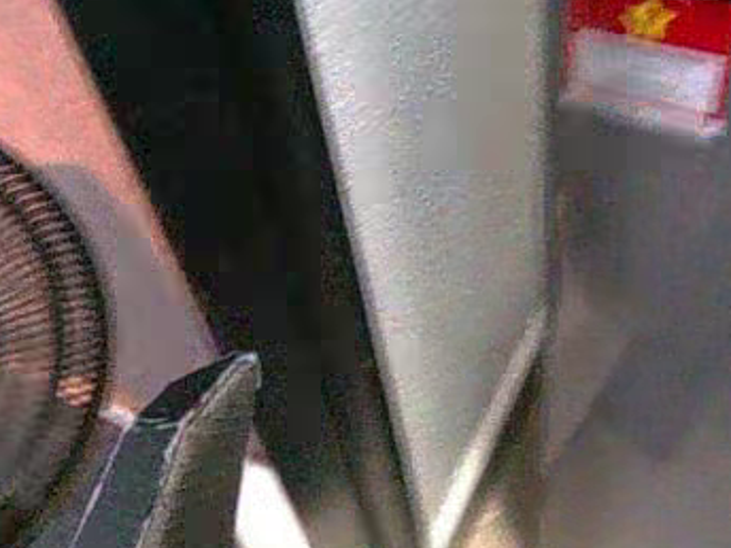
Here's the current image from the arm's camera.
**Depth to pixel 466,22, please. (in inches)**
23.7 inches.

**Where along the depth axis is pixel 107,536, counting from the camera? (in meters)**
0.075 meters.

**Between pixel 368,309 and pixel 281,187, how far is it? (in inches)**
5.1 inches.

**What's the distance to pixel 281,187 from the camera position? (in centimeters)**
47.2 centimeters.

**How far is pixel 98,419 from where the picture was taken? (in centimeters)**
62.5 centimeters.

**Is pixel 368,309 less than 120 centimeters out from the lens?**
Yep.

